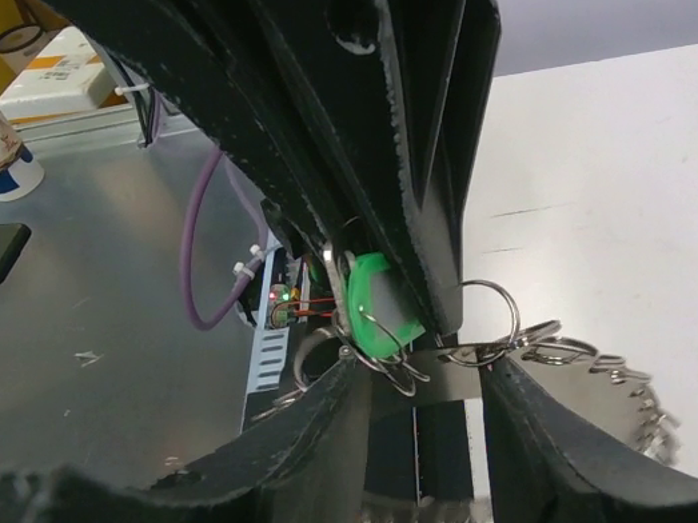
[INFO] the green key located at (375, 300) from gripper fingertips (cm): 3.3
